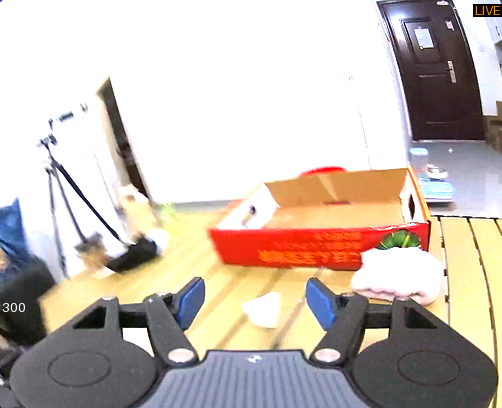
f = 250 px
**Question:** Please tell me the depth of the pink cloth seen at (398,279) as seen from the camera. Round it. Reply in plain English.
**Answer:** The depth is 20 cm.

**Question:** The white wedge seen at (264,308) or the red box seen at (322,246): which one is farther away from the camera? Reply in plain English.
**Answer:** The red box lies farther out.

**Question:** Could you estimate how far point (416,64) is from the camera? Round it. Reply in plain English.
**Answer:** Approximately 243 cm.

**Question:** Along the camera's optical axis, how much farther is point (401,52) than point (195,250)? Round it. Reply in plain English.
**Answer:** Approximately 200 cm.

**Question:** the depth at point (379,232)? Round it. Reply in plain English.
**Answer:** Roughly 25 cm from the viewpoint.

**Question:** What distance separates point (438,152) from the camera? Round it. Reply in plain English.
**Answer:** That's 230 cm.

